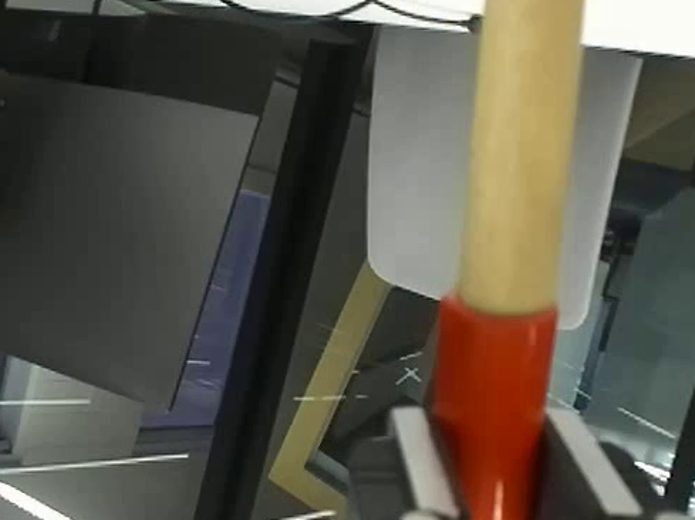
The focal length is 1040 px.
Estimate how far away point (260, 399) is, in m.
2.98
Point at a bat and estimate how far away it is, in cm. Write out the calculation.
Location: (529, 117)
Edge pixels: (468, 206), (563, 215)
Size in the image = √((563 - 468)² + (215 - 206)²) = 95 px
Physical size ≈ 1.4 cm
Distance from the camera = focal length × physical size / size in the image = 1040 × 1.4 / 95 = 15.3 cm
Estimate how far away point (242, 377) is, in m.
2.98
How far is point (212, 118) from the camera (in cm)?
96.7
